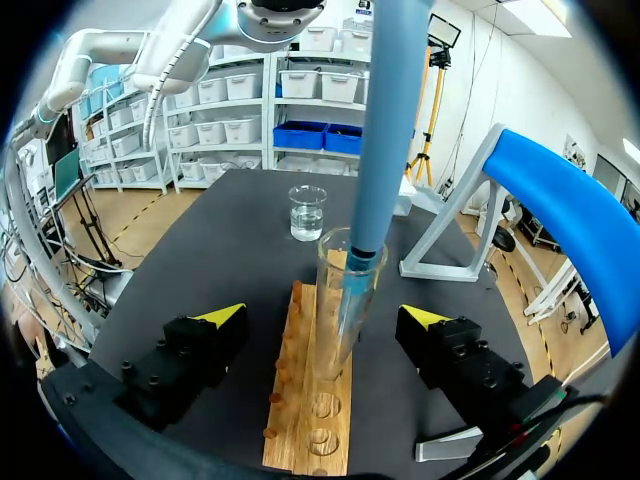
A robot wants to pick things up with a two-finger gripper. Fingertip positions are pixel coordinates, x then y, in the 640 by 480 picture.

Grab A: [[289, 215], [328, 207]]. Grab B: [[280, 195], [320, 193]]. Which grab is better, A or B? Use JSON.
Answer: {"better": "A", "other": "misses"}

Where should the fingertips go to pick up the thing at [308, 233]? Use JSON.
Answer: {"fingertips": [[283, 207], [330, 209]]}

